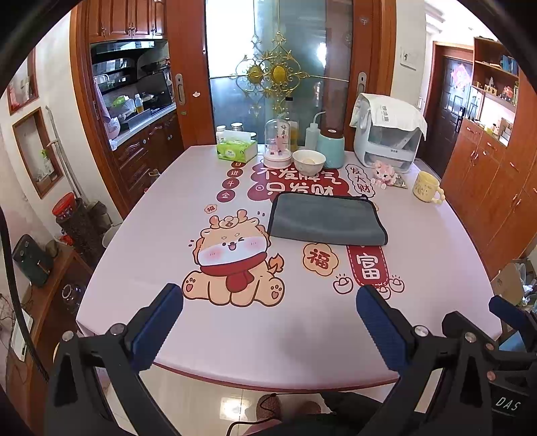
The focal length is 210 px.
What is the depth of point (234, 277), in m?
0.41
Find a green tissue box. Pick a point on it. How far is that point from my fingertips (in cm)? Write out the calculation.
Where the fingertips would meet: at (266, 281), depth ~ 13.1 cm
Green tissue box: at (237, 149), depth ~ 72.1 cm
Ahead = object depth - fingertip depth = 72.1 - 13.1 = 59.0 cm
Right of the fingertips ~ -11.1 cm
Down from the fingertips ~ -32.2 cm
Total distance = sqrt(ahead**2 + right**2 + down**2) = sqrt(59.0**2 + (-11.1)**2 + (-32.2)**2) = 68.1 cm
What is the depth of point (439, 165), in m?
2.20
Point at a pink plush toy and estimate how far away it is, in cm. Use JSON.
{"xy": [384, 174], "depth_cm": 61.5}
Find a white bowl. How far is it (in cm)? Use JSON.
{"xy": [309, 161], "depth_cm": 67.2}
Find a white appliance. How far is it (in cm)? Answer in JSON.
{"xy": [389, 134], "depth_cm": 62.9}
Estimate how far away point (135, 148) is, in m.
1.35
